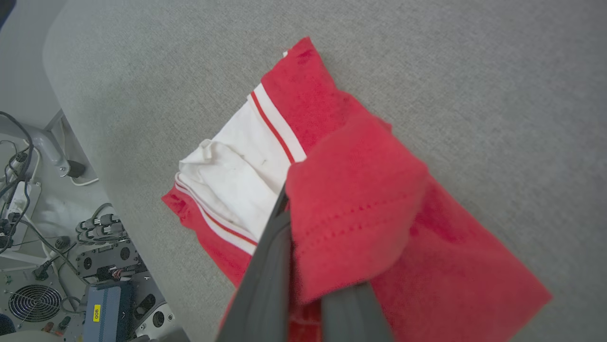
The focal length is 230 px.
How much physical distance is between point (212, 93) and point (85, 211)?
0.90 metres

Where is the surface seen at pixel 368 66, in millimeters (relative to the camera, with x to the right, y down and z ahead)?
(55, -83, 189)

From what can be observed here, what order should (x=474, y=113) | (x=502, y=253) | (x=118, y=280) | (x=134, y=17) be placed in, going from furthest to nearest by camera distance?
(x=118, y=280)
(x=134, y=17)
(x=474, y=113)
(x=502, y=253)

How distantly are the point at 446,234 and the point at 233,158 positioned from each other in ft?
0.51

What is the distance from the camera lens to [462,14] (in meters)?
0.18

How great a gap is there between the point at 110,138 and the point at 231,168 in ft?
0.63

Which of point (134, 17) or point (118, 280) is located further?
point (118, 280)

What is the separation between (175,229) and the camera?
21.1 centimetres

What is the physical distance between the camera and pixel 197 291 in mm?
194

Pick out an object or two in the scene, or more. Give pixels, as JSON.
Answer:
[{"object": "stitched hem", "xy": [350, 204]}]

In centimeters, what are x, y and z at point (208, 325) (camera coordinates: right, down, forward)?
(-7.7, 13.0, 18.7)

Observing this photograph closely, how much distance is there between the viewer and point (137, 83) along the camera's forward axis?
10.16 inches

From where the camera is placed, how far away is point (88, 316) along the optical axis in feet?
1.45

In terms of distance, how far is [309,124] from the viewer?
0.17 m

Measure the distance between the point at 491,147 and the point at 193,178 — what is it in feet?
0.72

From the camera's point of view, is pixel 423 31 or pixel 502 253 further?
pixel 423 31

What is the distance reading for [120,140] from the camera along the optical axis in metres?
0.26

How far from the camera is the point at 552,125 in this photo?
5.84 inches
